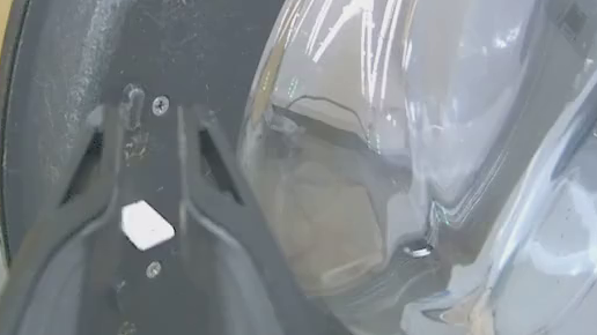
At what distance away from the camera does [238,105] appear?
0.721 ft

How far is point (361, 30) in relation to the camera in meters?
0.227

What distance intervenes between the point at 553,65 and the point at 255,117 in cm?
14.2

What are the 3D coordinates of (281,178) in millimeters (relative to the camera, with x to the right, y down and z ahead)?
(-7, 4, 238)

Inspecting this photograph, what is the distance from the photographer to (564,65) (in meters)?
0.281

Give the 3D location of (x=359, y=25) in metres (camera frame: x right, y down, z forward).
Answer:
(0.023, -0.055, 0.226)

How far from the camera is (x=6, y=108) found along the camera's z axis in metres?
0.171

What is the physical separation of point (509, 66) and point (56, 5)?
19.3cm

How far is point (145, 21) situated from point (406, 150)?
12.2cm

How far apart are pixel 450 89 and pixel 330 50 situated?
54 mm

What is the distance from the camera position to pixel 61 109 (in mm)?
173

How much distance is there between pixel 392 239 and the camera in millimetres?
261

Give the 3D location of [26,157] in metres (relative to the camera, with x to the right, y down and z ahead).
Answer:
(-0.092, -0.002, 0.180)

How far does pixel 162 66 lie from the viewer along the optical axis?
18.7 centimetres

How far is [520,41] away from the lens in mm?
264

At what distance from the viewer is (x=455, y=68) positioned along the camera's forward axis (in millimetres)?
246
